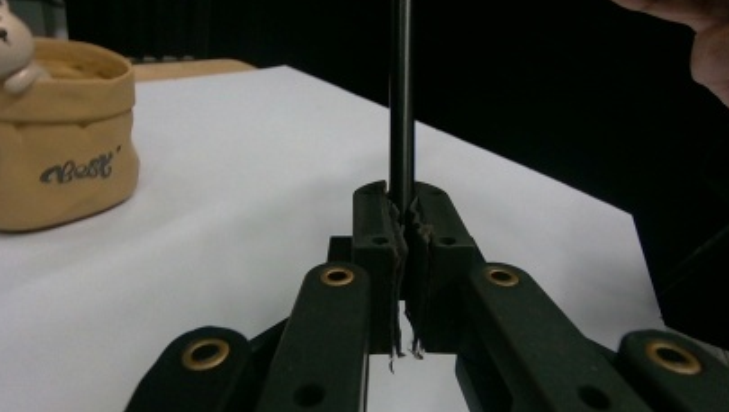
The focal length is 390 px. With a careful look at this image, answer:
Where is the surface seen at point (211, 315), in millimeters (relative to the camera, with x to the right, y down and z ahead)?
(-72, 52, 182)

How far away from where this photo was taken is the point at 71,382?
141mm

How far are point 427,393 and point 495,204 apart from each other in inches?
9.35

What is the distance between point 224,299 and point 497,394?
15.8 centimetres

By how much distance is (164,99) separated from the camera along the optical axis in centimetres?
37.1

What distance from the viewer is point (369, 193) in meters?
0.103

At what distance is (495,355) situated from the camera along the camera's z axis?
0.201 feet

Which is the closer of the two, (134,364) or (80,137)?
(134,364)

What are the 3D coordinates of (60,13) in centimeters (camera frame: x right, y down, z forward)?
(-107.0, -67.8, 134.7)

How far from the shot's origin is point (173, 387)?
5.1 centimetres

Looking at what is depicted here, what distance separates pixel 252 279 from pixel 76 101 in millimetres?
119

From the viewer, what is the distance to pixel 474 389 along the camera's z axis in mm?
73

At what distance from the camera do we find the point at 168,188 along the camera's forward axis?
10.08 inches

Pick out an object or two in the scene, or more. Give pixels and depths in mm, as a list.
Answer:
- pot (56, 159): 181 mm
- brush handle (402, 96): 100 mm

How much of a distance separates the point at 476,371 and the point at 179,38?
2493mm

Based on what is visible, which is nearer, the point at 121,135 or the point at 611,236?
the point at 121,135

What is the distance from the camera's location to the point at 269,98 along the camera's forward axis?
455mm

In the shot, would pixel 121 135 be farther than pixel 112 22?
No
